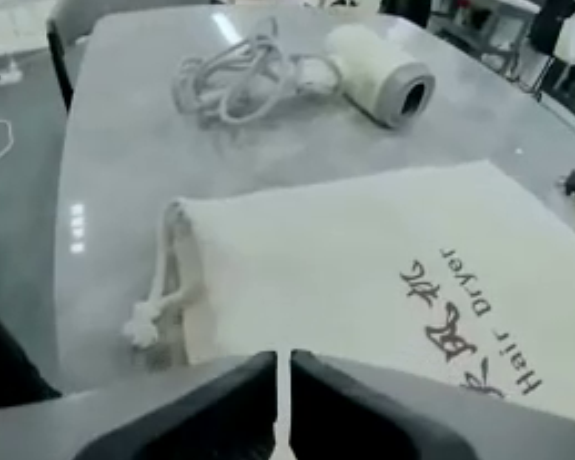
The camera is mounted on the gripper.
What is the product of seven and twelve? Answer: Eighty-four.
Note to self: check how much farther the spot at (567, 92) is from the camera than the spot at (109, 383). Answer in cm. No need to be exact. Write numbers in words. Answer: two hundred fourteen centimetres
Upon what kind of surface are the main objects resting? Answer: A smooth, grey tabletop.
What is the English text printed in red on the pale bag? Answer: The English text is dark, not red; it reads "Hair Dryer".
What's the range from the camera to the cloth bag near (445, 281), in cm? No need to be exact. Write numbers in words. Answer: twenty-one centimetres
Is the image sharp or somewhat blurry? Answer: Somewhat blurry, with low detail.
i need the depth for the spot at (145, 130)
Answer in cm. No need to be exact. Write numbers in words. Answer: twenty-seven centimetres
